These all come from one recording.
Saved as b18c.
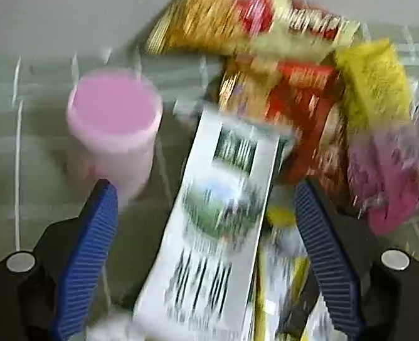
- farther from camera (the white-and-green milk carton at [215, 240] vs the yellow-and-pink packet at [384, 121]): The yellow-and-pink packet.
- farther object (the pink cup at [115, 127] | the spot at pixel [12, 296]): The pink cup at [115, 127].
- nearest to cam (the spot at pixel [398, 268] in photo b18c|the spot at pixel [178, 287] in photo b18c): The spot at pixel [398, 268] in photo b18c.
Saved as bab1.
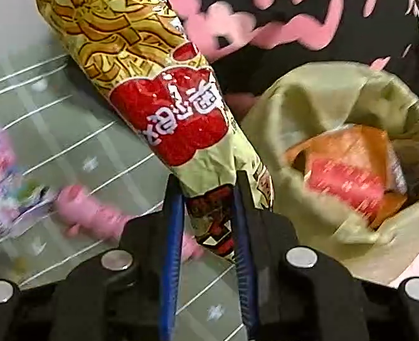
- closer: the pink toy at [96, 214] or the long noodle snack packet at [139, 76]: The long noodle snack packet.
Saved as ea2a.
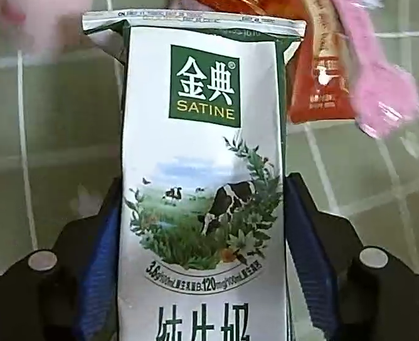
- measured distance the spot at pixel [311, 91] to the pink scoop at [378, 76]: 61 mm.
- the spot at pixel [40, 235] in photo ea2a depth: 148 mm.
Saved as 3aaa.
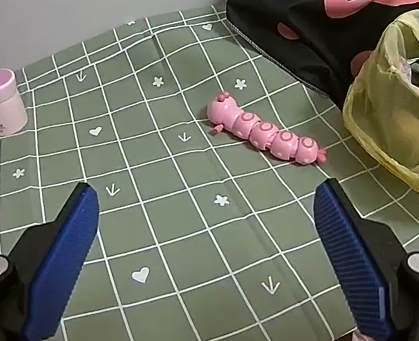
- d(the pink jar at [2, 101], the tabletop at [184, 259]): 268 mm.
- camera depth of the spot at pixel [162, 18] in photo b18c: 240 mm.
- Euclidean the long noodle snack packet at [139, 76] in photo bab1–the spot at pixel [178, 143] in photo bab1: 22 mm.
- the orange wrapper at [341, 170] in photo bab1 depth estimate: 356 mm.
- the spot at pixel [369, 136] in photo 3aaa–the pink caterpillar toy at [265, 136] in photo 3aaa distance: 112 mm.
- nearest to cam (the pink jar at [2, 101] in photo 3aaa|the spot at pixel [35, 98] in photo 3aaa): The pink jar at [2, 101] in photo 3aaa.
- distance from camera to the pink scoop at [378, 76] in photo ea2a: 213 mm.
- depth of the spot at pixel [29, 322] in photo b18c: 68 mm.
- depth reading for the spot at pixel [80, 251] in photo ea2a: 86 mm.
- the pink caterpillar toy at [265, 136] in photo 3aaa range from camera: 411 mm.
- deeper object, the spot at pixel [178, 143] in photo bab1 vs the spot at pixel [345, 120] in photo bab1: The spot at pixel [345, 120] in photo bab1.
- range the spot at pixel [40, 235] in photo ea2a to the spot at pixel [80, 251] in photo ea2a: 74 mm.
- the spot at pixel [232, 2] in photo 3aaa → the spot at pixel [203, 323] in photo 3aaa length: 365 mm.
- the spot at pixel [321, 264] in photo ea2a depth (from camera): 85 mm.
